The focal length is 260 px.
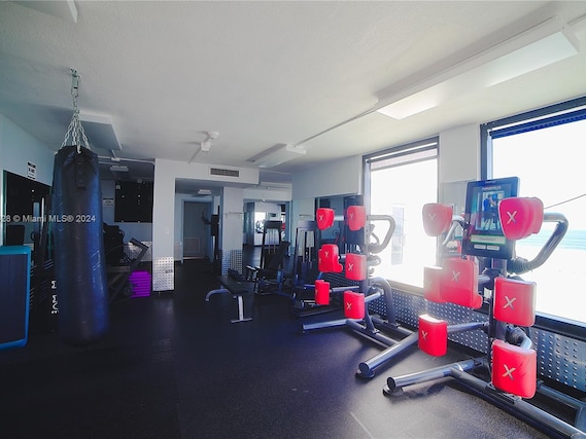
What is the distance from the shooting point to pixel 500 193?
202 cm

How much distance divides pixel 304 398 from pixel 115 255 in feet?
19.1

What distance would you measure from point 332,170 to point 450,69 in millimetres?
3459

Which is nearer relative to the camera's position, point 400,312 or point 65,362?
point 65,362

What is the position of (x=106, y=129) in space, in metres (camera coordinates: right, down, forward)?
(-2.23, -1.09, 3.09)

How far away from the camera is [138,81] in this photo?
2189mm

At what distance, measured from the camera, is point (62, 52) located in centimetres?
179

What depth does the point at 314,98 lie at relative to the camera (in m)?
2.47

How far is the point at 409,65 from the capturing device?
1913 millimetres

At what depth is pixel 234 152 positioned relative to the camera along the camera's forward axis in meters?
4.67

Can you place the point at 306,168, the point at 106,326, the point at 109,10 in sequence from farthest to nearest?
the point at 306,168 > the point at 106,326 > the point at 109,10

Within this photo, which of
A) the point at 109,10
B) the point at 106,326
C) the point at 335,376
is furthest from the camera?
the point at 335,376

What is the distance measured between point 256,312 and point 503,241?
3.36 m

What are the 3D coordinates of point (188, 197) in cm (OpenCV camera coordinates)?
(-383, -80, 949)

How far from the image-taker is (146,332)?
3292 millimetres

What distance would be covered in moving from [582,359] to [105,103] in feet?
15.9

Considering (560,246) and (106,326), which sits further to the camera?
(560,246)

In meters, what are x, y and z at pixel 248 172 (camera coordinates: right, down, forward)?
(-1.06, -1.14, 6.17)

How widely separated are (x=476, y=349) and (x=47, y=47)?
457 centimetres

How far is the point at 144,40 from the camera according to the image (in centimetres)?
166

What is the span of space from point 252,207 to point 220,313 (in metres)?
9.31

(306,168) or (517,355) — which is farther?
(306,168)

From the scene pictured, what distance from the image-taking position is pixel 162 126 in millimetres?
3324
